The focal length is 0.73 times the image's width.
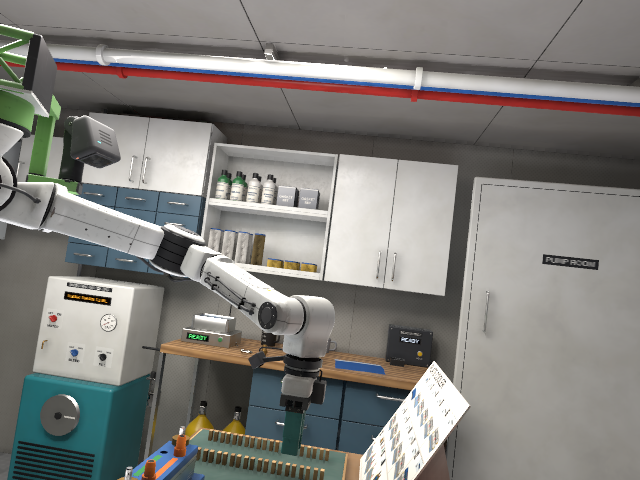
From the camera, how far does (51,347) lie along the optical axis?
251.7 centimetres

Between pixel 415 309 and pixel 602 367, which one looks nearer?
pixel 602 367

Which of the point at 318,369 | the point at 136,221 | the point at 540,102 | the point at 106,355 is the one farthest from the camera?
the point at 106,355

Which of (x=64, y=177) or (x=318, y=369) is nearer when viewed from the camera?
(x=318, y=369)

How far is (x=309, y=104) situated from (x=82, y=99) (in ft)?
4.721

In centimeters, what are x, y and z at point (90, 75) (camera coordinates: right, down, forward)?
(-117.9, -84.5, 242.6)

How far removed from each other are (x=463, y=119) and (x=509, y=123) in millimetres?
225

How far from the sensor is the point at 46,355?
251.6 cm

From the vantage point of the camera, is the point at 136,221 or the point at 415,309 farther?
the point at 415,309

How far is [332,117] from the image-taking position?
2.601 meters

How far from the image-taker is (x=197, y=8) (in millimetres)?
1649

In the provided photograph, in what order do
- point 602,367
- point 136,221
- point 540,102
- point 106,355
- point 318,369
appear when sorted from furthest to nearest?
point 106,355 > point 602,367 > point 540,102 > point 136,221 > point 318,369

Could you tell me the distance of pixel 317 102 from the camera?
240.3cm

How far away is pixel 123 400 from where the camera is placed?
2.522 meters

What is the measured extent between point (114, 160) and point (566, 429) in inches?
92.67

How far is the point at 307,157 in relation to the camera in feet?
8.845

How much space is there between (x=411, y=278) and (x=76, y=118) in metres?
1.860

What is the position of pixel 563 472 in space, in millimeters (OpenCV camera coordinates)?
(1178, 1125, 2285)

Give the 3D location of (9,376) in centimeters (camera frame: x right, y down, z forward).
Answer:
(-194.1, 85.3, 295.1)

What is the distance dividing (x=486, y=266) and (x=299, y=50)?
55.84 inches

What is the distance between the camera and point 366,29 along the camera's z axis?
1.647 meters

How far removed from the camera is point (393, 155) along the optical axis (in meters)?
2.813

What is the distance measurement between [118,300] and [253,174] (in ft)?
3.271
